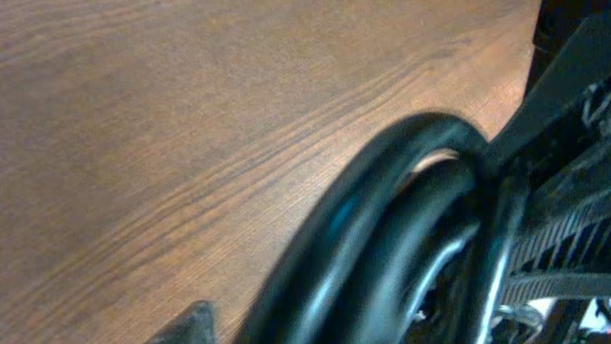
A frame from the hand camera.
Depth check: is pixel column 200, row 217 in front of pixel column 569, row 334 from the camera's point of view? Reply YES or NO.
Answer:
YES
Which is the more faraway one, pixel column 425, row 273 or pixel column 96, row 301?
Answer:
pixel column 96, row 301
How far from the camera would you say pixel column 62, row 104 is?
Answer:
28.6 centimeters
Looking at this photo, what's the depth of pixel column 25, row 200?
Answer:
26.0 centimeters
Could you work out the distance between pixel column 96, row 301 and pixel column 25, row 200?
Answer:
7.9 centimeters
